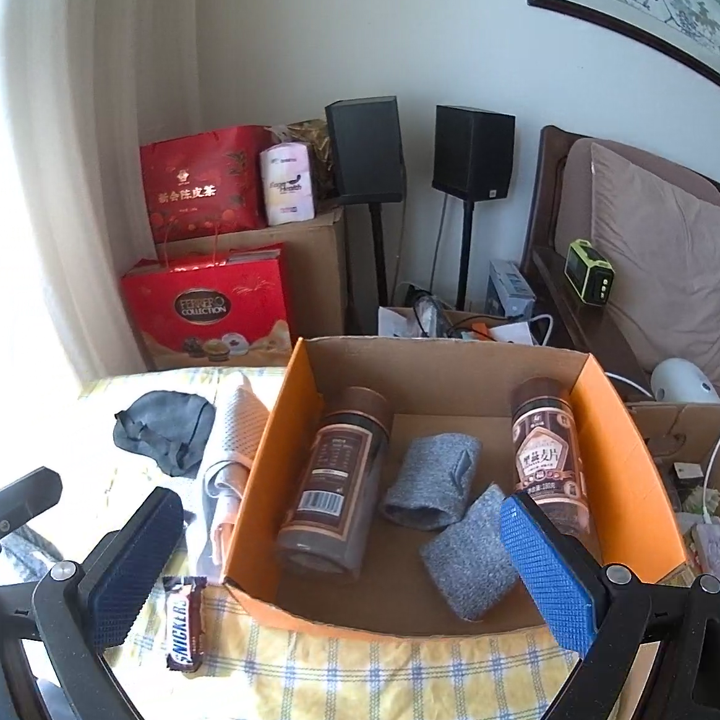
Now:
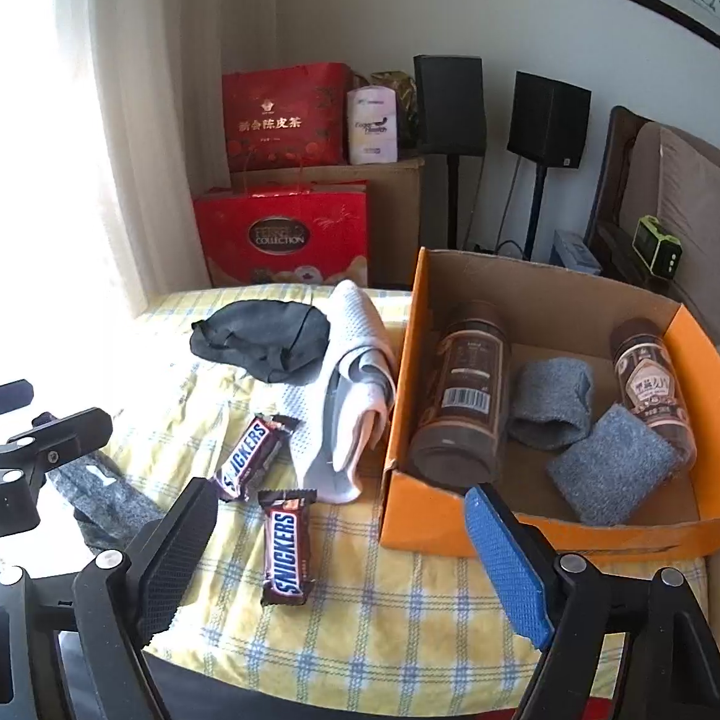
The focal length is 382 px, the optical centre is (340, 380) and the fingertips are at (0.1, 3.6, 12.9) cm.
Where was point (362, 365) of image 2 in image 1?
[217, 482]
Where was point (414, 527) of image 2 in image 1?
[273, 621]
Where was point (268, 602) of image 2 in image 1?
[170, 668]
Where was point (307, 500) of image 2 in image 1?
[198, 586]
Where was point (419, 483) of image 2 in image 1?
[253, 599]
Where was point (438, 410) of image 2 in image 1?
[294, 513]
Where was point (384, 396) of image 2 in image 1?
[240, 506]
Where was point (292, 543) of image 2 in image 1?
[185, 623]
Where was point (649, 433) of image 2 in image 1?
[522, 517]
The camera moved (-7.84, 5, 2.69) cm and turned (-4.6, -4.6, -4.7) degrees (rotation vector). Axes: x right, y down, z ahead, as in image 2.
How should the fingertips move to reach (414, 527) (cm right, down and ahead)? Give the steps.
Same point in image 1: (273, 621)
Lens distortion: too large to triangulate
Estimated depth ~ 19.1 cm
Right of the camera ~ 4.0 cm
Down from the camera ~ 7.9 cm
Offset = (right, down, depth) - fingertips = (4.0, 7.9, 19.1) - (0.1, 3.6, 12.9) = (3.9, 4.3, 6.2) cm
Would the fingertips close on that exact spot? no
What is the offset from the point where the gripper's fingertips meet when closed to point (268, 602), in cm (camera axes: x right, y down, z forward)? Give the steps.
Same point in image 1: (170, 668)
Lens distortion: too large to triangulate
Estimated depth ~ 18.9 cm
Right of the camera ~ -4.2 cm
Down from the camera ~ 12.7 cm
Offset = (right, down, depth) - fingertips = (-4.2, 12.7, 18.9) - (0.1, 3.6, 12.9) = (-4.3, 9.1, 6.0) cm
Would the fingertips close on that exact spot? no
